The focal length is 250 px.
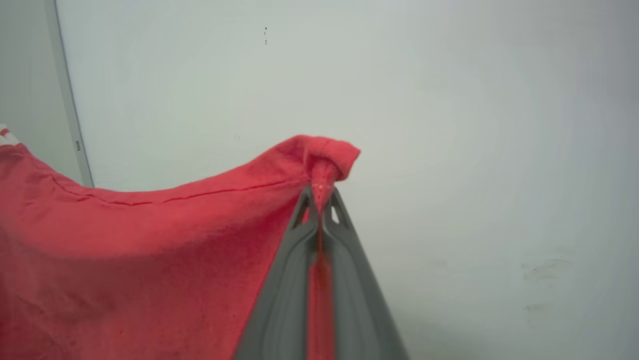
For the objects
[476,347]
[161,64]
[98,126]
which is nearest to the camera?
[476,347]

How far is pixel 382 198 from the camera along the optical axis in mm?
541

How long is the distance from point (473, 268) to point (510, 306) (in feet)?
0.363

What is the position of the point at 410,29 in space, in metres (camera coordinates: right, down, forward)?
(0.171, -0.271, 0.445)

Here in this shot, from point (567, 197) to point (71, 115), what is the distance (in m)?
1.427

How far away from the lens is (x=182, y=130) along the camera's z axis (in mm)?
717

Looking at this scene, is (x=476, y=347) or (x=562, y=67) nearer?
(x=562, y=67)

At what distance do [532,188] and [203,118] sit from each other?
772 mm

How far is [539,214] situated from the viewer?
43.4cm

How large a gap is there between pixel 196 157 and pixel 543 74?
2.675 ft

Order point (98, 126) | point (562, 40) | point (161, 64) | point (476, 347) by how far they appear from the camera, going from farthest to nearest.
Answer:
point (98, 126) > point (161, 64) > point (476, 347) > point (562, 40)

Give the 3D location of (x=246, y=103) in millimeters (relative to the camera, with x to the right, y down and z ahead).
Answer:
(-180, -182, 614)

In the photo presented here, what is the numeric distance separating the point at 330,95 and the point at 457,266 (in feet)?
1.509

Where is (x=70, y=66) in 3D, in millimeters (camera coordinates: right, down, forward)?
(-902, -396, 840)

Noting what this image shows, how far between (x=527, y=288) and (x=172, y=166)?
968mm

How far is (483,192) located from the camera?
462 mm

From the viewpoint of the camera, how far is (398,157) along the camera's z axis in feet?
1.668

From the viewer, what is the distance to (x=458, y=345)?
55.5cm

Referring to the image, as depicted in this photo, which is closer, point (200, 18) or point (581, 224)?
point (581, 224)

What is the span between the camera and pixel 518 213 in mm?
447

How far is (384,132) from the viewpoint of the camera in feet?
1.663

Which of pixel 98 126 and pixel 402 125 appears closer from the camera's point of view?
pixel 402 125

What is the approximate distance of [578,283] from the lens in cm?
43.3
